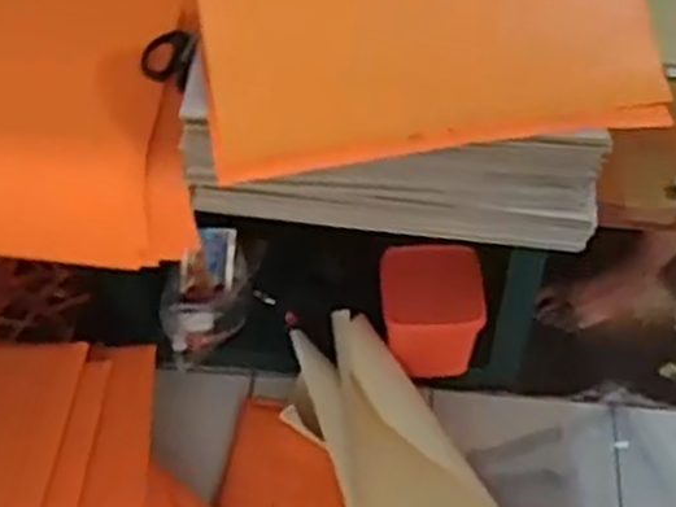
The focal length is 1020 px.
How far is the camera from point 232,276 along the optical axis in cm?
170.6

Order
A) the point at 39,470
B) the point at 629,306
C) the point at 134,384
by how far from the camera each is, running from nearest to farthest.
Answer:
1. the point at 39,470
2. the point at 134,384
3. the point at 629,306

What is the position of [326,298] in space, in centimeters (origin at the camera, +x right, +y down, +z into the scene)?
(-2.1, 8.1, 181.3)

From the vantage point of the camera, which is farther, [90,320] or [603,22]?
[90,320]

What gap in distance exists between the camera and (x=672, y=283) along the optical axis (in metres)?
1.80

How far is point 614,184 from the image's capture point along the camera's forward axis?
0.90 m

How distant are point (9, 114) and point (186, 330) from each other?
74.4 cm

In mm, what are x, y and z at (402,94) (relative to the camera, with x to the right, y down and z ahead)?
(55, -135, 865)

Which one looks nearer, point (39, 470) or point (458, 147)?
point (458, 147)

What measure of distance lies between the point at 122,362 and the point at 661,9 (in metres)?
0.94

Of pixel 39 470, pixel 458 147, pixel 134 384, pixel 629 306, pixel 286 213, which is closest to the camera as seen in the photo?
pixel 458 147

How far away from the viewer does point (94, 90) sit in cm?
98.5

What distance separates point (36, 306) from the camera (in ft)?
5.98

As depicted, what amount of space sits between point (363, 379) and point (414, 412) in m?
0.09

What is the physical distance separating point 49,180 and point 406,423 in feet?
2.54

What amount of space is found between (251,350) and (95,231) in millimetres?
792

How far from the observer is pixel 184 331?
165.6cm

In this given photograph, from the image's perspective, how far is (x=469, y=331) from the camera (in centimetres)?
154.7

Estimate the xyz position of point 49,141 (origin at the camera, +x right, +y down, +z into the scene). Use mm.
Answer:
(-266, -103, 952)

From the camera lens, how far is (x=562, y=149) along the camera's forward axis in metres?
0.80

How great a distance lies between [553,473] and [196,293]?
25.45 inches

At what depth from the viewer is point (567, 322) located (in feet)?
5.87

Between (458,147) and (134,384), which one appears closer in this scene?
(458,147)
